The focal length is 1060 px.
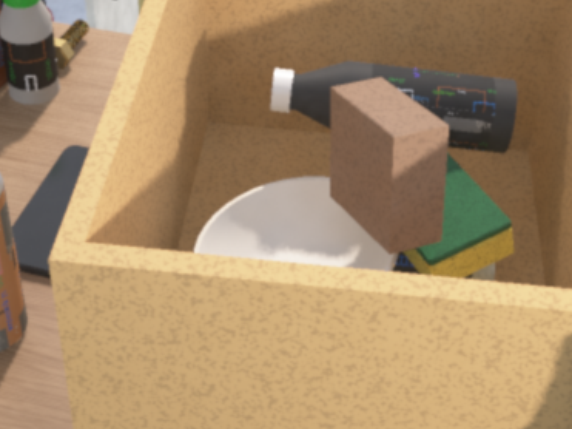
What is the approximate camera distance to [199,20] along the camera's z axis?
79.4cm

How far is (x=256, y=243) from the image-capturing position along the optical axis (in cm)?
73.9

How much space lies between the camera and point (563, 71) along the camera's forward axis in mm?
780

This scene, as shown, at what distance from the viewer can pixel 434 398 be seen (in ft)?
1.695

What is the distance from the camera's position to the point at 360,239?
72.5cm

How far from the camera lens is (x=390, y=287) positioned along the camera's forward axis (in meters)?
0.473

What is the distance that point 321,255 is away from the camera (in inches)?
28.73

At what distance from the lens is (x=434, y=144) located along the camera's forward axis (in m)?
0.624

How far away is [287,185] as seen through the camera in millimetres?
744
